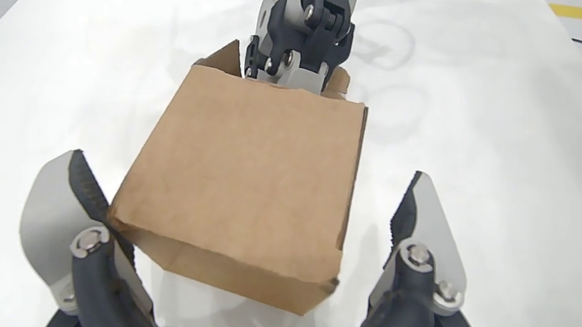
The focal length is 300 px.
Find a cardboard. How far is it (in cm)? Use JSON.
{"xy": [237, 192], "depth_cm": 9.7}
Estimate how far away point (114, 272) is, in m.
0.077
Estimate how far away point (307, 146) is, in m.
0.110
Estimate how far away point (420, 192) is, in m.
0.108
